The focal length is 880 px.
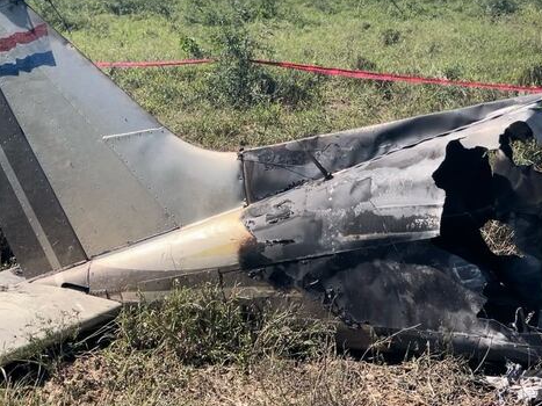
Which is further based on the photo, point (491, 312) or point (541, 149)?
point (541, 149)

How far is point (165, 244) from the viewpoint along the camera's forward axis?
16.5ft

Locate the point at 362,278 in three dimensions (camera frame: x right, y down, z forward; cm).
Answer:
(48, 40, 460)

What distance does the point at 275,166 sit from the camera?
5.10 metres

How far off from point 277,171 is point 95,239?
45.0 inches

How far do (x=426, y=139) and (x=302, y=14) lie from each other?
82.2 ft

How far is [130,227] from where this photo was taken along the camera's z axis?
519 centimetres

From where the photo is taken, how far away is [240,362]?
476 centimetres

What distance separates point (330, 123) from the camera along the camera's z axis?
10457 mm

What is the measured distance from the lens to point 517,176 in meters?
4.96

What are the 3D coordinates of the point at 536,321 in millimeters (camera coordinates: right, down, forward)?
(1507, 675, 4964)

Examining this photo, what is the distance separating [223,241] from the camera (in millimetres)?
4844

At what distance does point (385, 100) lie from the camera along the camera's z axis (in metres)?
12.0

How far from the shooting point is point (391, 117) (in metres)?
10.7

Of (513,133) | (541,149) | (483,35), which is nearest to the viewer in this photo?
(513,133)

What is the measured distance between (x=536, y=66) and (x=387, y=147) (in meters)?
9.65

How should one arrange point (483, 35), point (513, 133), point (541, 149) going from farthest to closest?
point (483, 35) → point (541, 149) → point (513, 133)

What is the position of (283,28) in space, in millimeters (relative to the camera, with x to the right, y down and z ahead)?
(351, -4766, 24116)

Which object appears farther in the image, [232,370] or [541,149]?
[541,149]

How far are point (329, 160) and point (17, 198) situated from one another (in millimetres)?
1841

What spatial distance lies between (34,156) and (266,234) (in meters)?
1.50

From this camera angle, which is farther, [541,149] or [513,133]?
[541,149]

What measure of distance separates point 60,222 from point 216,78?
7667mm
